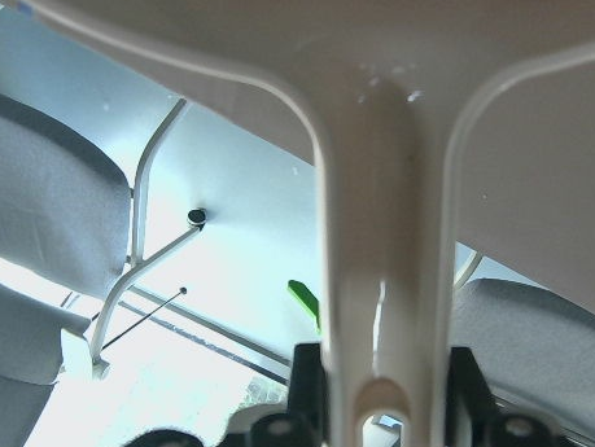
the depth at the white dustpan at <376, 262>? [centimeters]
Around 13.5 centimeters.
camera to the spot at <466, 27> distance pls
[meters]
Around 0.136 meters.
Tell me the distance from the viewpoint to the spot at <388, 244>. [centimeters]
It's roughly 13.5 centimeters from the lens.
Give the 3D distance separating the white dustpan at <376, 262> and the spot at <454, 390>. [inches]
Best guess: 1.3 inches.
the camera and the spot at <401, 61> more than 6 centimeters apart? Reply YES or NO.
YES
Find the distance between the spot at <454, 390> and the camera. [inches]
5.1 inches or so.
